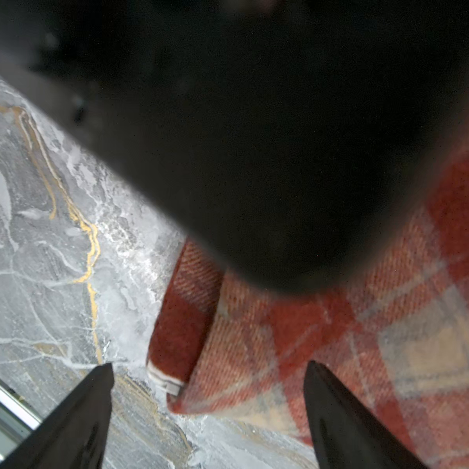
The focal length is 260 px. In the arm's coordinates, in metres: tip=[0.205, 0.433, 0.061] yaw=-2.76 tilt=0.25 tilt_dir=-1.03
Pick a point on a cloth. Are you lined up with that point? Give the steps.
Cloth: pixel (457, 303)
Going straight down, the gripper lands at: (218, 345)
Gap right in the image ≈ 0.101 m
Gap up in the image ≈ 0.020 m
Image right, in the arm's axes = (cos(yaw), sin(yaw)) = (cos(-2.76), sin(-2.76)) = (-0.928, -0.372)
Image up, in the arm's axes = (-sin(yaw), cos(yaw)) = (0.372, -0.928)
Move = gap right · image right + gap up · image up = 0.101 · (-0.928, -0.372) + 0.020 · (0.372, -0.928) = (-0.086, -0.056) m
New position = tip + move = (0.205, 0.433) + (-0.086, -0.056) = (0.119, 0.377) m
Distance to move = √((-0.086)² + (-0.056)²) = 0.103 m
Lined up (within 0.02 m)? 0.103 ≥ 0.02, so no
